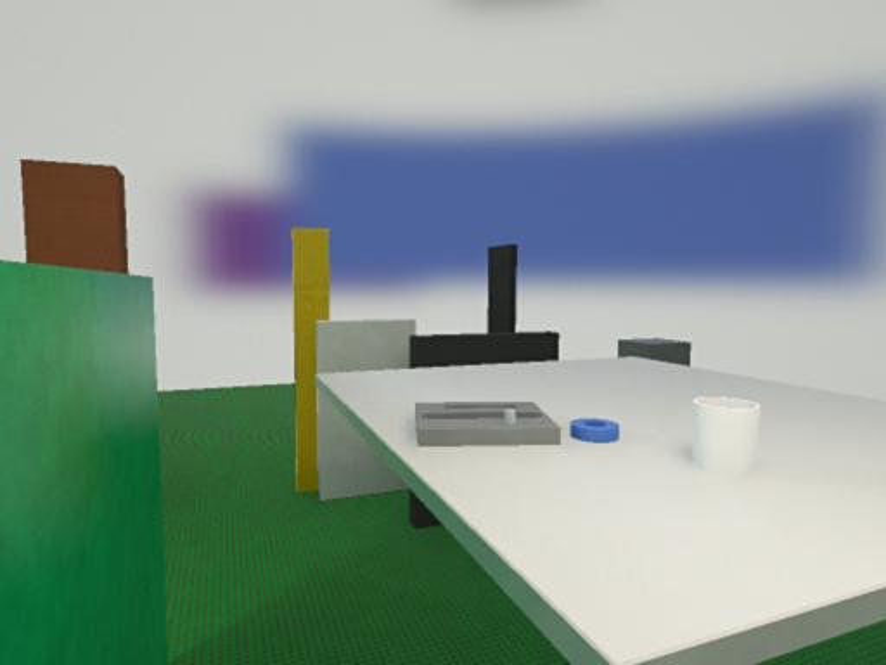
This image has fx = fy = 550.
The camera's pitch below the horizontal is 5 degrees.
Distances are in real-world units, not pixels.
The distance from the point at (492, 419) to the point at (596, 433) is 148 millimetres.
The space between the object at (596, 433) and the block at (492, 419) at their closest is 27 millimetres.
